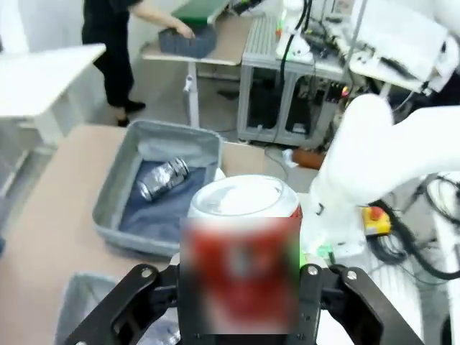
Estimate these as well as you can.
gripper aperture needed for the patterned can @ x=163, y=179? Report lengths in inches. 2.3
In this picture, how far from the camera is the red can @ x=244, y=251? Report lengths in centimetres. 8.8
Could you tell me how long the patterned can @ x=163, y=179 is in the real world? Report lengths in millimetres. 120
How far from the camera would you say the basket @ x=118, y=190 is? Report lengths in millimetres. 542
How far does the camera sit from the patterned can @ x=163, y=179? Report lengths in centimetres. 56.0
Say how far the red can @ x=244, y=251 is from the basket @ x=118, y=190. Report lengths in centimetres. 51.9
